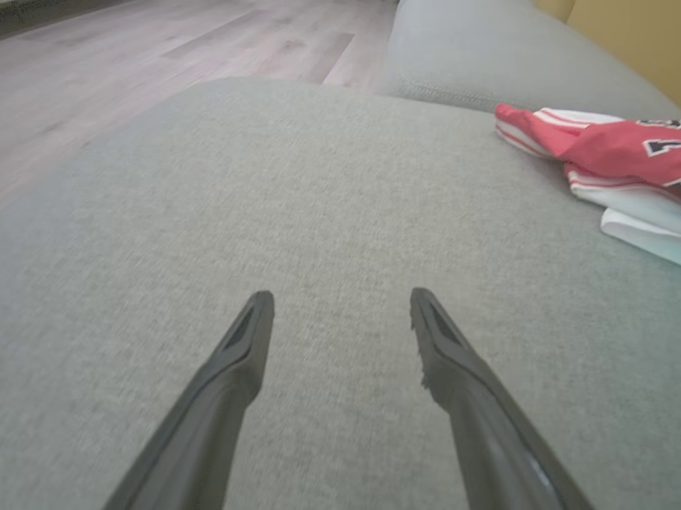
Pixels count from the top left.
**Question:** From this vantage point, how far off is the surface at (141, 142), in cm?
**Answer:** Estimated at 28.0 centimetres.

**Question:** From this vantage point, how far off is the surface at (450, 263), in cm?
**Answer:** Estimated at 19.5 centimetres.

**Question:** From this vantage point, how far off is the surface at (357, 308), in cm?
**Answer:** Estimated at 17.1 centimetres.

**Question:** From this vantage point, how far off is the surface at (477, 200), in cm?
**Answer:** Estimated at 23.8 centimetres.

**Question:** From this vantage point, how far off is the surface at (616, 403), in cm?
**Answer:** Estimated at 14.7 centimetres.

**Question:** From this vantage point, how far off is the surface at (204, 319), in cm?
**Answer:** Estimated at 16.3 centimetres.

